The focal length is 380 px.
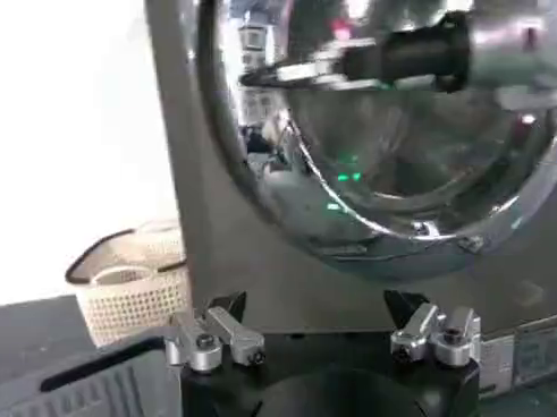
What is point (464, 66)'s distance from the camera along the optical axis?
301mm

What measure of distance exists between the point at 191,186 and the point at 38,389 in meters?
0.305

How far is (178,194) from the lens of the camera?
1.562ft

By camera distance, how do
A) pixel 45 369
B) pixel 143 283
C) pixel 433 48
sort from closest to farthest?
1. pixel 433 48
2. pixel 45 369
3. pixel 143 283

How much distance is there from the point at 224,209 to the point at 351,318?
0.240 m

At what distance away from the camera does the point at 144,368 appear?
1.680ft

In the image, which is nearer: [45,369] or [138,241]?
[45,369]

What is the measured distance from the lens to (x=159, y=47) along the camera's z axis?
44.0cm

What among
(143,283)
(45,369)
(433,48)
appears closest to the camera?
(433,48)

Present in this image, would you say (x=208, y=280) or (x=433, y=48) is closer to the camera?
(x=433, y=48)

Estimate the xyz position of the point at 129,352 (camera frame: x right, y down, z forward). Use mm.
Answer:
(-198, 194, 511)

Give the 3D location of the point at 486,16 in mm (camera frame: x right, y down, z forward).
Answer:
(166, -154, 290)

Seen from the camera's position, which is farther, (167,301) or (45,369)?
(167,301)

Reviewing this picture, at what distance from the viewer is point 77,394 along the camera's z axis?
48.3cm

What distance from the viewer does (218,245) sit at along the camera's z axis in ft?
1.611

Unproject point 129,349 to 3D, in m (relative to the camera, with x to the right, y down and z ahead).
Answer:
(-0.198, 0.189, 0.510)

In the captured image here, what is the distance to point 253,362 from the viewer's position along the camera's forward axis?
0.163 meters

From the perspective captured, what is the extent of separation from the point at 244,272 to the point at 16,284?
88.9 cm

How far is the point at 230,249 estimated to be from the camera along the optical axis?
0.493m

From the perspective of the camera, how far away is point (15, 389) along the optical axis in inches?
17.95

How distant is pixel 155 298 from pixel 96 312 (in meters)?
0.113

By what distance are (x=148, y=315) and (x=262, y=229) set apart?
40.9cm

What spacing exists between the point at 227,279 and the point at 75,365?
214 millimetres
